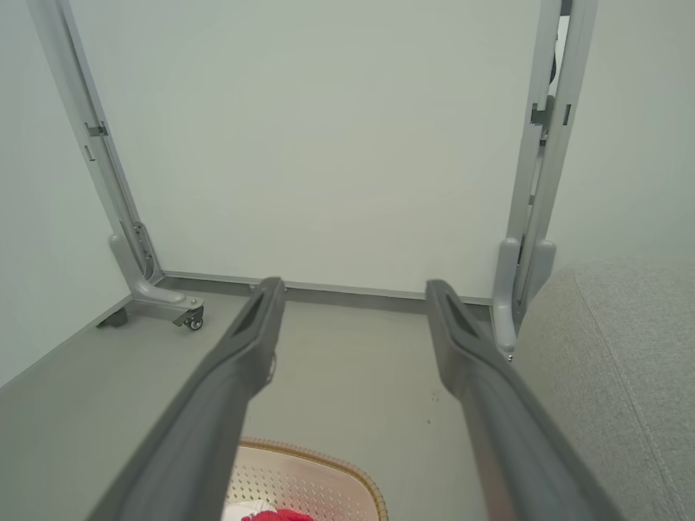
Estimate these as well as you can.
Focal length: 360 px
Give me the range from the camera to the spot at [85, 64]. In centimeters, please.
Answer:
80.0cm
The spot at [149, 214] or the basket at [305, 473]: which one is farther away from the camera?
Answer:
the spot at [149, 214]
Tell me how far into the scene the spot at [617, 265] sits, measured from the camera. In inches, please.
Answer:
17.2in
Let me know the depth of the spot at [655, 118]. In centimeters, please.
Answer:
59.6cm
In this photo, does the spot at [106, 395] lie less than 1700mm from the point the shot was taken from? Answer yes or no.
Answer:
yes
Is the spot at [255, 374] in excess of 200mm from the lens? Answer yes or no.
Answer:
no
